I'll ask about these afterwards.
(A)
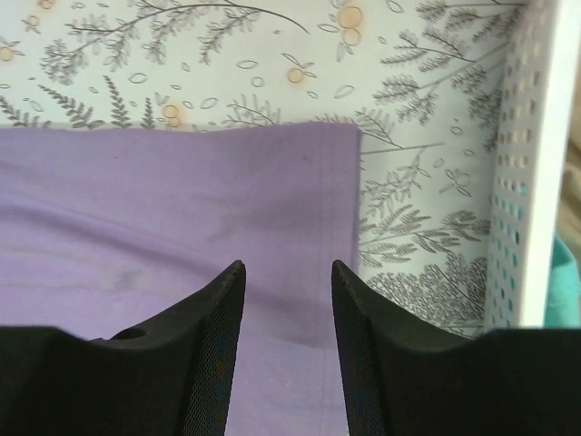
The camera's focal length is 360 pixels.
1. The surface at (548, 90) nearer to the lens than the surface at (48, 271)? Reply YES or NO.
YES.
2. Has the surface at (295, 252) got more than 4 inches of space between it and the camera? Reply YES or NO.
YES.
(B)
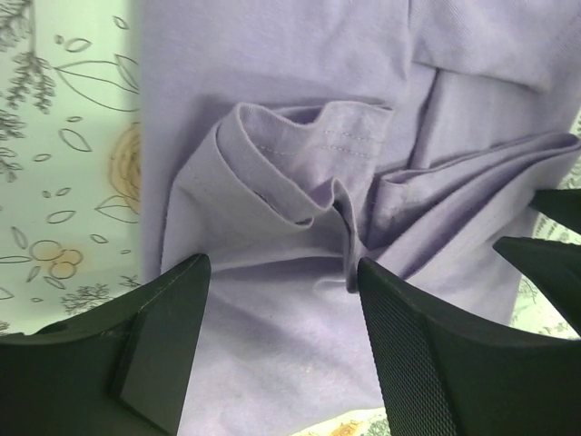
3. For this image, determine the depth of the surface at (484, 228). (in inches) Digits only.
8.0
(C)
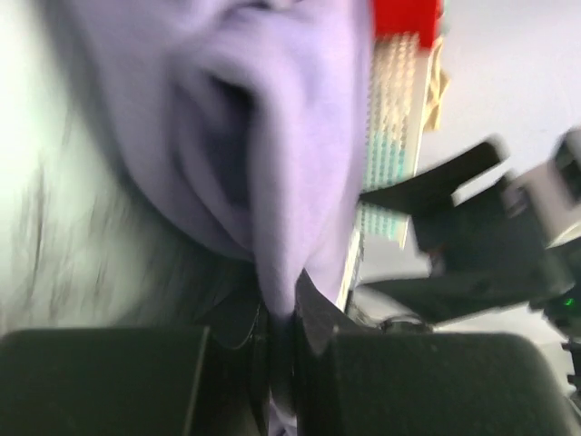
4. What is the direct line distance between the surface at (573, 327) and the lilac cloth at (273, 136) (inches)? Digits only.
14.3
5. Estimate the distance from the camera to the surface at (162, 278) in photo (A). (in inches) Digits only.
9.6
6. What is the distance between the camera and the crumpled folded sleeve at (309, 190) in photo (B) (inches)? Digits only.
5.9
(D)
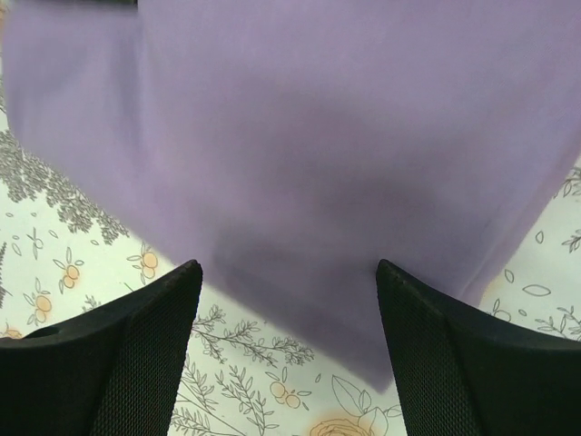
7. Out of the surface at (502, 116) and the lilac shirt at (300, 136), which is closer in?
surface at (502, 116)
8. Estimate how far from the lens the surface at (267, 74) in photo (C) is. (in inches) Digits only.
3.7
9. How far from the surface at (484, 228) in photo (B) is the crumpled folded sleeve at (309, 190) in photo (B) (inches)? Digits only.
4.7
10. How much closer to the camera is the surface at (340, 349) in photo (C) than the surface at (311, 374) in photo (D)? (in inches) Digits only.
6.1
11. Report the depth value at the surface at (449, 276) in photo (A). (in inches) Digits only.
9.0
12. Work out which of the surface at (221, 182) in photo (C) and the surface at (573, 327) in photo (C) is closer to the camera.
surface at (221, 182) in photo (C)
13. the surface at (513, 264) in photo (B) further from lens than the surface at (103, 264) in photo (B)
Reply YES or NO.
YES.
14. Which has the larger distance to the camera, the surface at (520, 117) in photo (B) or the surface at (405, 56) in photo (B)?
surface at (520, 117) in photo (B)
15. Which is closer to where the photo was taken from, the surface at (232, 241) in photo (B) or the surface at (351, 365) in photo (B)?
surface at (232, 241) in photo (B)
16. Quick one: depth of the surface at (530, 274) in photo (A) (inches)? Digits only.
5.3
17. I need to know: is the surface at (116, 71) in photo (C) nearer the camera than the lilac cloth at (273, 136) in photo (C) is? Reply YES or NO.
YES.
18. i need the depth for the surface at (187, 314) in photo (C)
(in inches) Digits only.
4.9
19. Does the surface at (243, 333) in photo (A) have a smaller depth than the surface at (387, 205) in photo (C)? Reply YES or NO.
YES.
